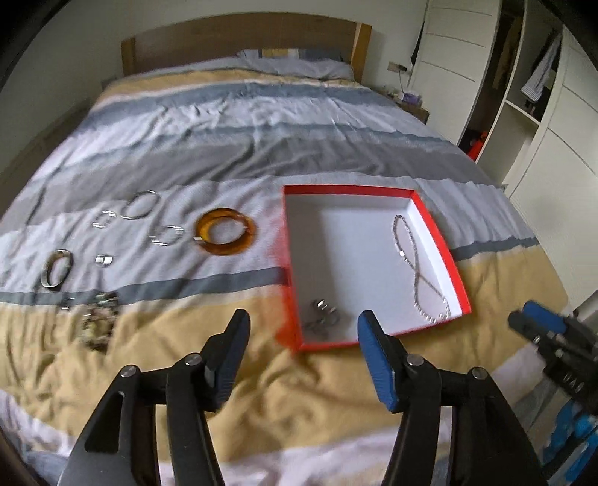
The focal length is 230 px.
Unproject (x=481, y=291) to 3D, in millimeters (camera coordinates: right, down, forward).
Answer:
(269, 68, 259)

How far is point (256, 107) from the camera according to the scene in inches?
25.76

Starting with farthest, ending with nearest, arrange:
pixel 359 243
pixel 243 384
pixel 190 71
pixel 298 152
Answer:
1. pixel 190 71
2. pixel 298 152
3. pixel 359 243
4. pixel 243 384

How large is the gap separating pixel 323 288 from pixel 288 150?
30.6cm

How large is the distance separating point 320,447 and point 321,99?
968 millimetres

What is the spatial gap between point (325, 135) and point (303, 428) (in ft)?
1.813

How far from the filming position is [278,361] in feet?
0.634

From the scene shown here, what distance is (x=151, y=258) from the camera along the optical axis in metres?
0.249

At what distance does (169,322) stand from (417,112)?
6.401 feet

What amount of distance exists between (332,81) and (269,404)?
4.810 ft

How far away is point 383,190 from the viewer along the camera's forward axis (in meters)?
0.322

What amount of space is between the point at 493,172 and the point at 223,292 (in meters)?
1.862

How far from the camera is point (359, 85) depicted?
3.610 feet

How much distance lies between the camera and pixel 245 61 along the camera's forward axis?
1070 mm

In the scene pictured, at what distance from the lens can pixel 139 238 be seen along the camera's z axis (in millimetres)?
267

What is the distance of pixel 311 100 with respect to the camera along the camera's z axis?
73.9 cm

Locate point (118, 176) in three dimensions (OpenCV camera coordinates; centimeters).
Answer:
(-37.9, -14.4, 36.2)

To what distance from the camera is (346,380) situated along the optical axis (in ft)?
0.621

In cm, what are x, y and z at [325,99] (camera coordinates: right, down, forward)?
(10.2, -56.8, 78.5)

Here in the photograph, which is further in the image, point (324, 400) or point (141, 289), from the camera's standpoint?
point (141, 289)

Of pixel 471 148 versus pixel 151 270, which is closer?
pixel 151 270

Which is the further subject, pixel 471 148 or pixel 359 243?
pixel 471 148

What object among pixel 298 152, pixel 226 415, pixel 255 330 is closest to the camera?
pixel 226 415
